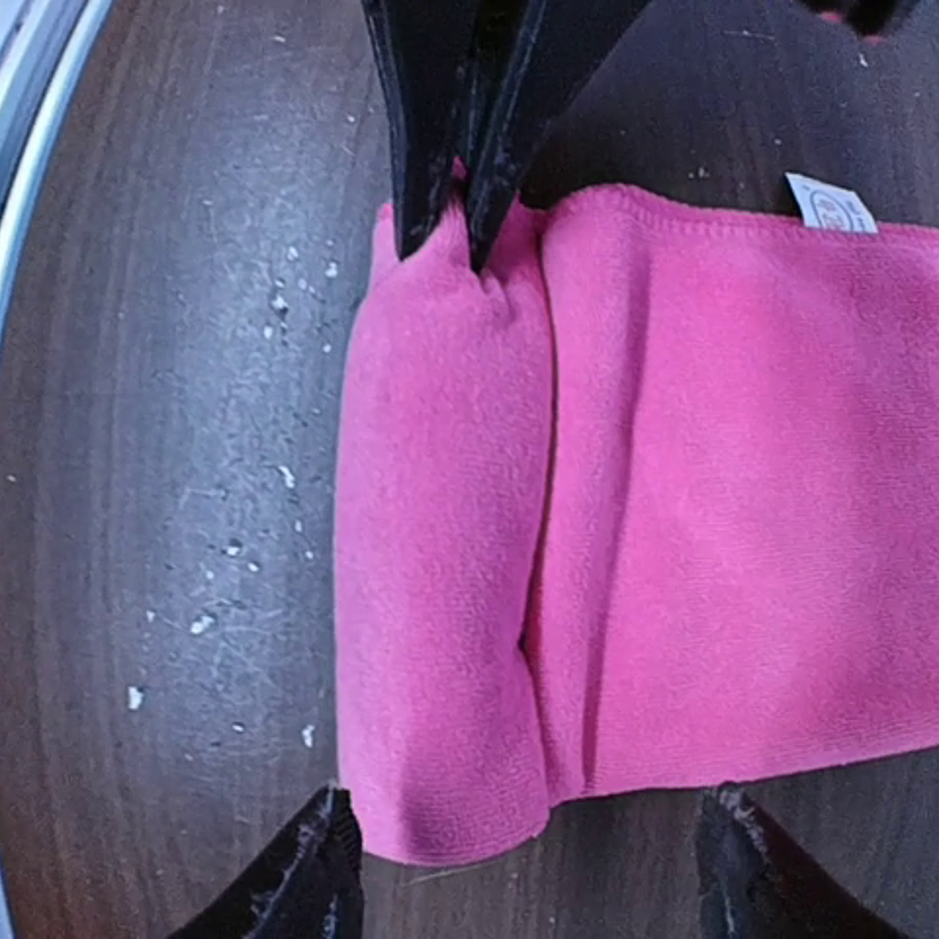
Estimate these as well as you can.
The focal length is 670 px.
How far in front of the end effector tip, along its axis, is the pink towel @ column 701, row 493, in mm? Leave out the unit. 76
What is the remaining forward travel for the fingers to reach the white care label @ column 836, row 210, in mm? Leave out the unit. 124
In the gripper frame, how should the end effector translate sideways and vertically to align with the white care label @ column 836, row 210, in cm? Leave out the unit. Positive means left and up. (-9.1, 8.7)
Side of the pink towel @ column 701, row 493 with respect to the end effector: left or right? right
